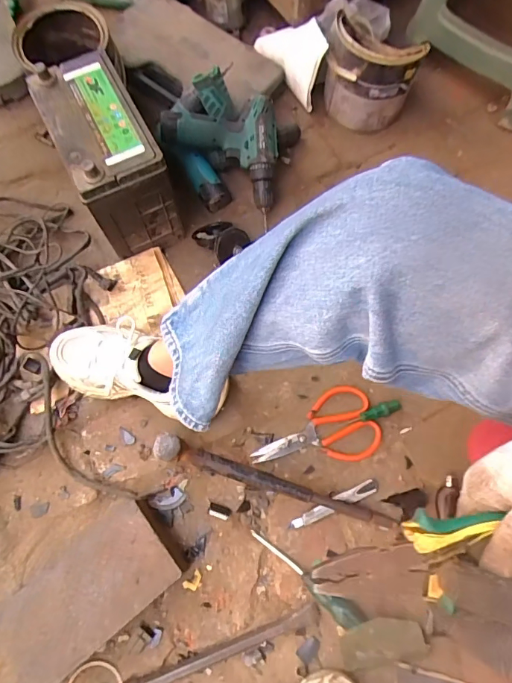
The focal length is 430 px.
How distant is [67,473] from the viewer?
2.069ft

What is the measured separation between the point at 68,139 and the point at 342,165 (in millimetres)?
470

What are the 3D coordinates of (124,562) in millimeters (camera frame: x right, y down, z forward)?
(-168, 283, 551)

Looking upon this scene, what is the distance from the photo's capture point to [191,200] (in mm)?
726

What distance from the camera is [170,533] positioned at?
0.610 meters

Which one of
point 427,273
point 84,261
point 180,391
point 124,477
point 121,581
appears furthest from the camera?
point 84,261

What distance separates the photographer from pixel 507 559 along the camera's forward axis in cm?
27.5

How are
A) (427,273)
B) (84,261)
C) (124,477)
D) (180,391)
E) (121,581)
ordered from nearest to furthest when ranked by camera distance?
(427,273), (180,391), (121,581), (124,477), (84,261)

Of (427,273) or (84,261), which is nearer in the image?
(427,273)

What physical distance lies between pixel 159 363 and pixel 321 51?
1.856 ft

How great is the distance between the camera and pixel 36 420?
0.649 metres

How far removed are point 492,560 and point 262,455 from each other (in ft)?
1.268

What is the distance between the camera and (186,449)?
59.4 cm

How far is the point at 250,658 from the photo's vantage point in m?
0.569

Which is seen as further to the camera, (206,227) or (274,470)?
(206,227)

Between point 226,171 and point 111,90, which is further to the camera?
point 226,171

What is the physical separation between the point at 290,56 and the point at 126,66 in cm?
27.6

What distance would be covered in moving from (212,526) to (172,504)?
65 mm

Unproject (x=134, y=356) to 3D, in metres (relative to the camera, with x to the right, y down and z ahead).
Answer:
(-0.155, 0.020, 0.548)

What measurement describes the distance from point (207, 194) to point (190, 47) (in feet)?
0.834

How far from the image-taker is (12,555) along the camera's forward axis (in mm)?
602

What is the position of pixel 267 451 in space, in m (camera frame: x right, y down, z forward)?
(0.017, 0.164, 0.641)

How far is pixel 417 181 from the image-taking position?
10.86 inches
